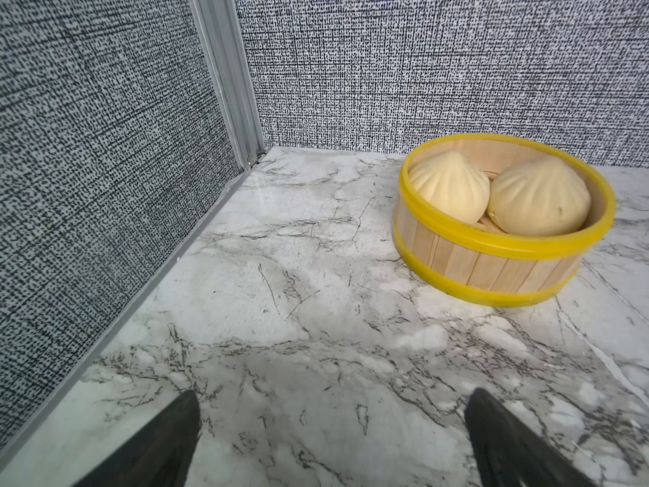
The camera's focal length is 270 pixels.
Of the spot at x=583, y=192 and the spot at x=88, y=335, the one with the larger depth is the spot at x=88, y=335.
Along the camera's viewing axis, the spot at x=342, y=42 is 0.382 m out.
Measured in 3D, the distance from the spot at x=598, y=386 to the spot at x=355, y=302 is 0.167 m.
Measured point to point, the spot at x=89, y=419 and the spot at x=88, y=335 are 0.127 m apart.
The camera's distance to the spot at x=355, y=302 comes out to 0.231 m.
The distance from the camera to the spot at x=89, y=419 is 0.184 m.
